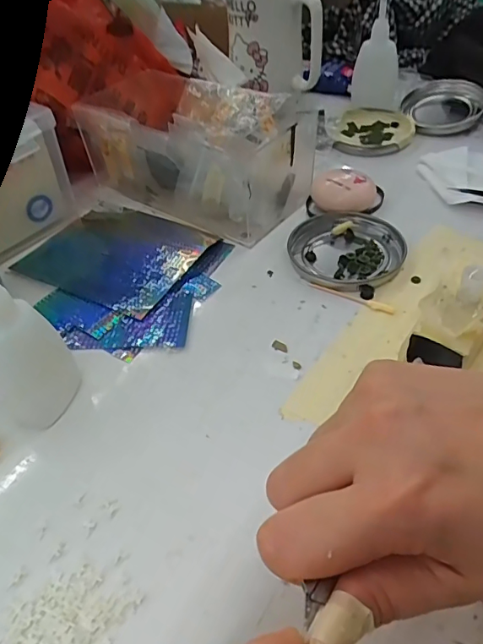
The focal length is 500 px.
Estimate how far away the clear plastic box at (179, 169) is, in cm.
39.9
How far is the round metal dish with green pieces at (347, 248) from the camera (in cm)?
34.9
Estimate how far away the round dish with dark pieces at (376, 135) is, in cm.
47.0
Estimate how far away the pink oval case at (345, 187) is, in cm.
38.3
